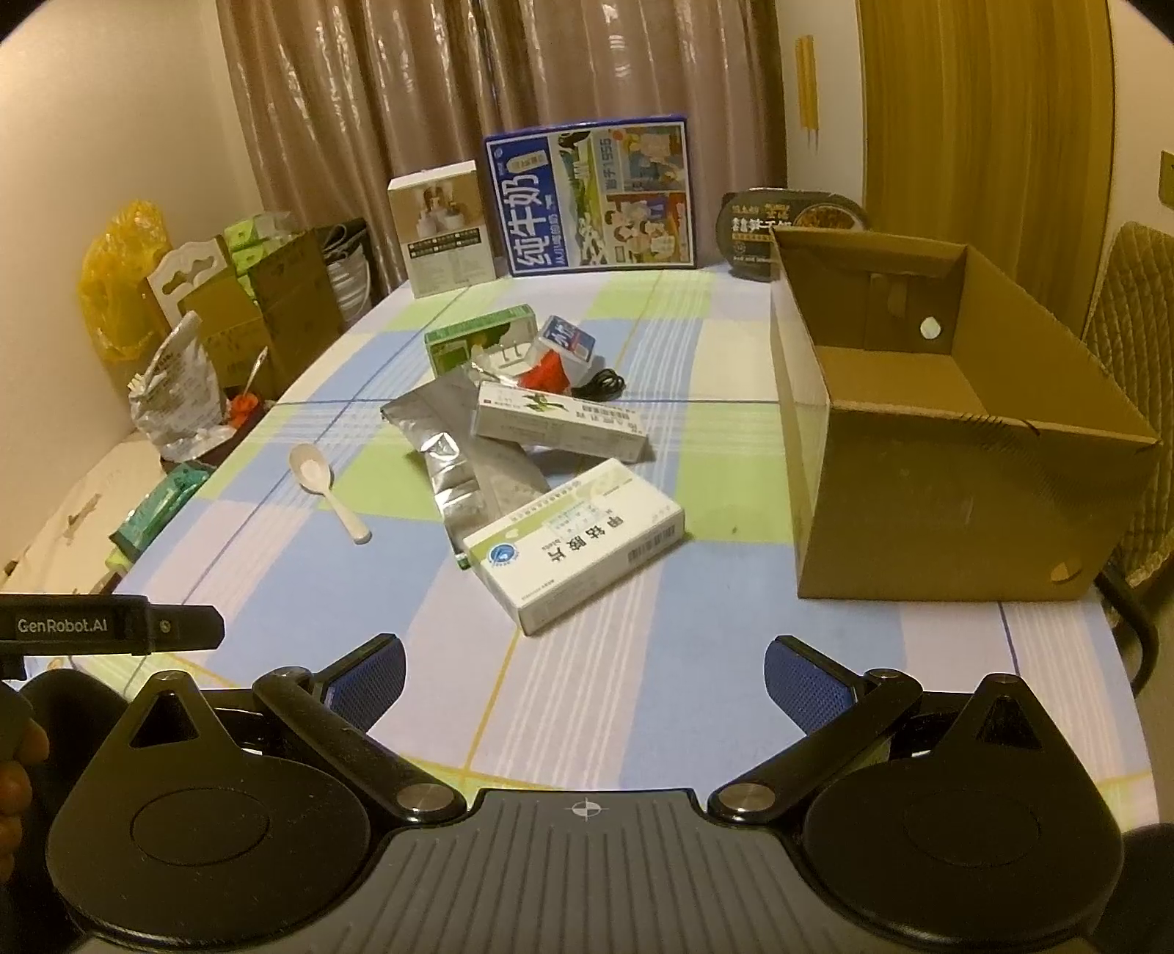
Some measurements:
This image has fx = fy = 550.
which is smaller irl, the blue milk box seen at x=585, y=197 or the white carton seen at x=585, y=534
white carton

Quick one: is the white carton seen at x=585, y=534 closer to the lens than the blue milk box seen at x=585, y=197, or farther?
closer

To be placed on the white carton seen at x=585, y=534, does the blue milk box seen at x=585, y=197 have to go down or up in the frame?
down

